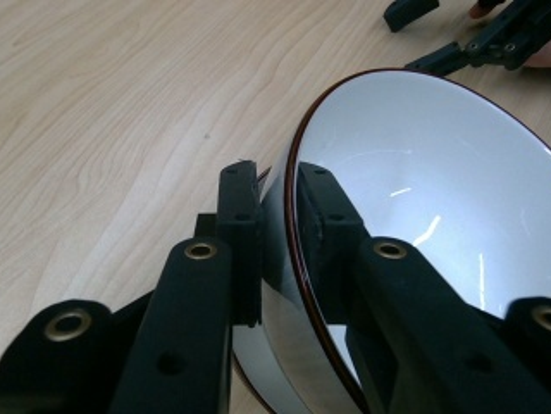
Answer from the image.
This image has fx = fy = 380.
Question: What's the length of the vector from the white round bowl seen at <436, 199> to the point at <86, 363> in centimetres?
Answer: 17.0 cm

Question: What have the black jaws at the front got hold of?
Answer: They are gripping the side of a white bowl with a dark brown rim.

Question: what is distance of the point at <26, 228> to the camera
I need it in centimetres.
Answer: 23.2 cm

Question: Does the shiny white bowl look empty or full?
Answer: It looks empty.

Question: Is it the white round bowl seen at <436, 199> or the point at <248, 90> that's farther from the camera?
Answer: the point at <248, 90>

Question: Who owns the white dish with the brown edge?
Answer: Can't tell from the photo.

